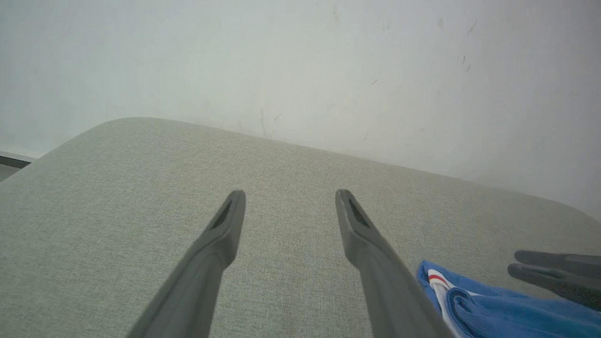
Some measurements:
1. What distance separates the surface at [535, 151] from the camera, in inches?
22.5 inches from the camera.
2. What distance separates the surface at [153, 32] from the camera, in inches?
20.0 inches from the camera.
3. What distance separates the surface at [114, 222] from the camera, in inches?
9.5 inches from the camera.
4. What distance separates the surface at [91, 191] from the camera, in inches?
10.7 inches from the camera.
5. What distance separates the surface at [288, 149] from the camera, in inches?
17.4 inches from the camera.
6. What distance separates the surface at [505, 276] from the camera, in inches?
10.3 inches from the camera.
